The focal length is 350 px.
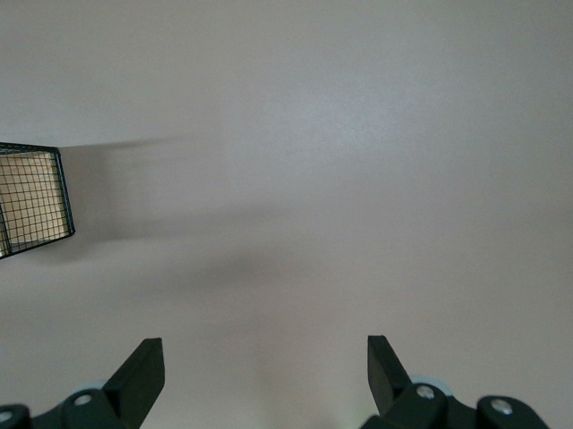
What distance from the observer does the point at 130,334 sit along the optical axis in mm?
660

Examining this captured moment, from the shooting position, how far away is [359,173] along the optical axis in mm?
608

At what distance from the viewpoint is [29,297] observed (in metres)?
0.649

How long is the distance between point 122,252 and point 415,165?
0.551m

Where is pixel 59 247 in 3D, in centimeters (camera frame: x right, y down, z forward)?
(-42.2, 5.8, 63.2)

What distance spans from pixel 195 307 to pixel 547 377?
0.693 meters

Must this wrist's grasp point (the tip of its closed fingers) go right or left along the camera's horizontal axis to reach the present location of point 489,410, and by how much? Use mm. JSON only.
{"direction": "right", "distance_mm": 65}

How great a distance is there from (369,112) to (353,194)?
0.143 meters

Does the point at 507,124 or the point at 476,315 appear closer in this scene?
the point at 507,124

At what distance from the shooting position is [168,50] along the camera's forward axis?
577 millimetres

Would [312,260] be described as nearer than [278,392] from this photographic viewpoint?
Yes

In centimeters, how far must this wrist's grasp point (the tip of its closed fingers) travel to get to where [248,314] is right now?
50.7

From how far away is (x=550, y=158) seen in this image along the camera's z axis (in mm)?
600

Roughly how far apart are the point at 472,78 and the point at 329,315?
0.485m

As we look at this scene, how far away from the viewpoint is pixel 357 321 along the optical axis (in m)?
0.652

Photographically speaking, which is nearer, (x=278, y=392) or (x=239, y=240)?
(x=239, y=240)

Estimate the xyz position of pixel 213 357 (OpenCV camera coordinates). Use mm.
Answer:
(-145, 275, 666)

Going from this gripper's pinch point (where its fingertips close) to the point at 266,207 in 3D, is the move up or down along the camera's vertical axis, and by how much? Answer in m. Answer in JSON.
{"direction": "up", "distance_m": 0.074}

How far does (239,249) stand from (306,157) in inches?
8.06

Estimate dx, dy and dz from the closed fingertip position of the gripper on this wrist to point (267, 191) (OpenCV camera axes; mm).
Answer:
(-27, -103, 450)

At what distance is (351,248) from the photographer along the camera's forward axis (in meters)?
0.629

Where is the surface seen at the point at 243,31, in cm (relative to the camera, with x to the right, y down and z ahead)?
(-7.6, -30.6, 57.1)

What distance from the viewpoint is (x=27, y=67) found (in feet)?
1.911

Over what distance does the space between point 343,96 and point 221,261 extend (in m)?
0.362

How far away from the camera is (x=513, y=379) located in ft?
2.196
